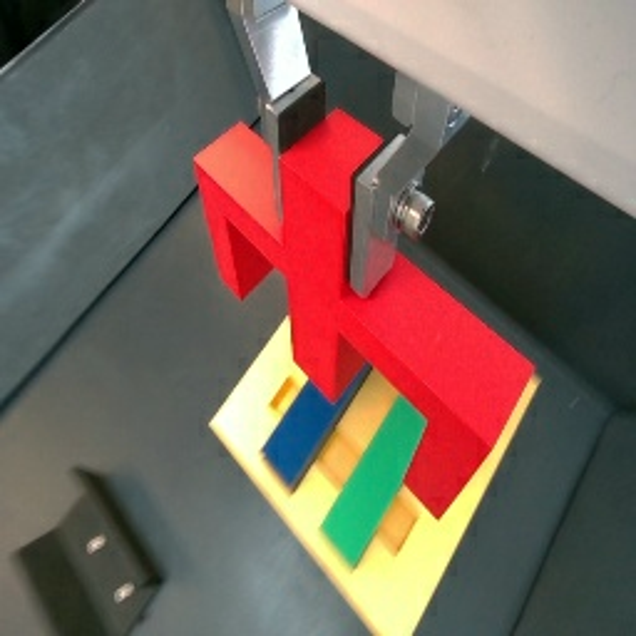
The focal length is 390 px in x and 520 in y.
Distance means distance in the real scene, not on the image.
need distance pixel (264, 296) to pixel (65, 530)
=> 0.291 m
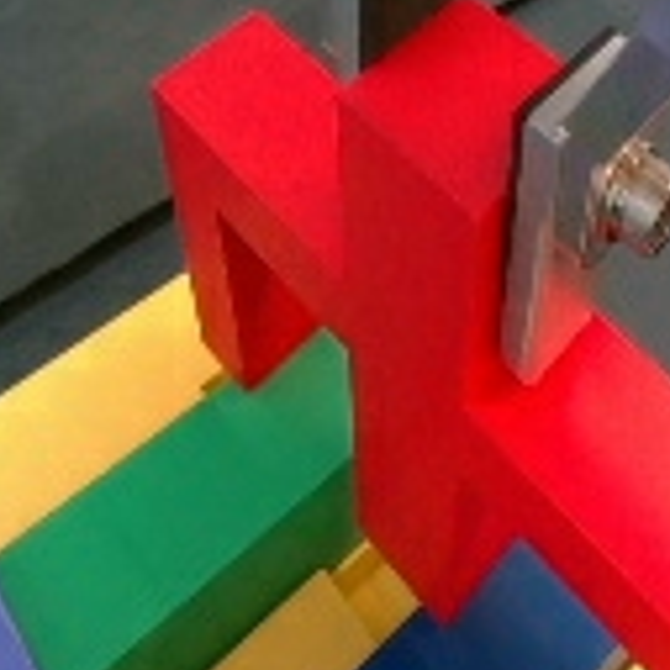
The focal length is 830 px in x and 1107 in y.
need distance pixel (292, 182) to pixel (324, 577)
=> 0.093 m
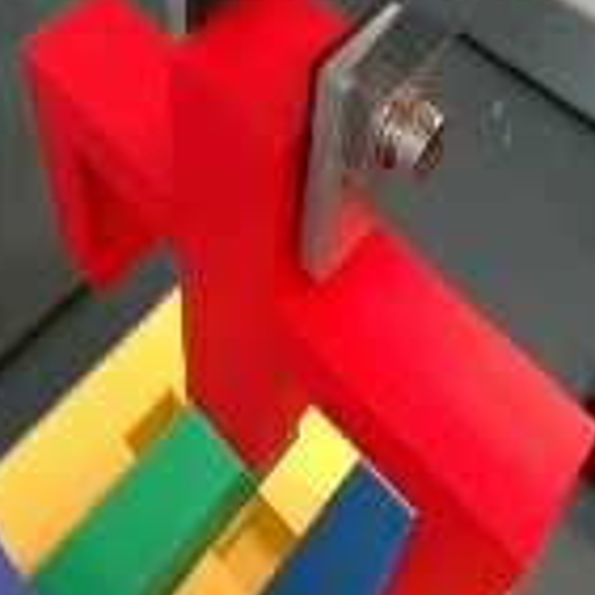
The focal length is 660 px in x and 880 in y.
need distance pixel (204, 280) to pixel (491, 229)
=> 0.379 m
